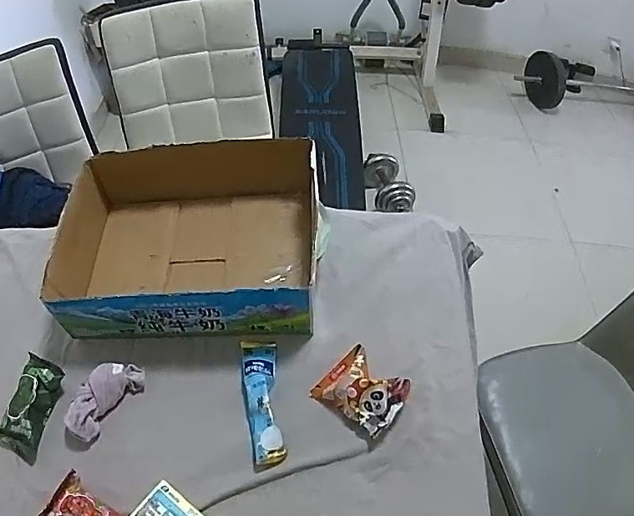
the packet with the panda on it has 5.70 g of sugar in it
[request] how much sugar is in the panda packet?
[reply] the panda packet has 5.70 g of sugar in it.
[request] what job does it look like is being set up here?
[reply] packing small items into a box
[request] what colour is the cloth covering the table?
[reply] the cloth on the table is light grey.
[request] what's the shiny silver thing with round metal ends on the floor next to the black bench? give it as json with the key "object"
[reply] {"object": "dumbbell"}
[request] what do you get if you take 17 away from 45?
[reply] 28
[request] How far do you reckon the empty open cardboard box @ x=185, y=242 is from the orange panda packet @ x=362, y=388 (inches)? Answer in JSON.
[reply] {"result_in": 13}
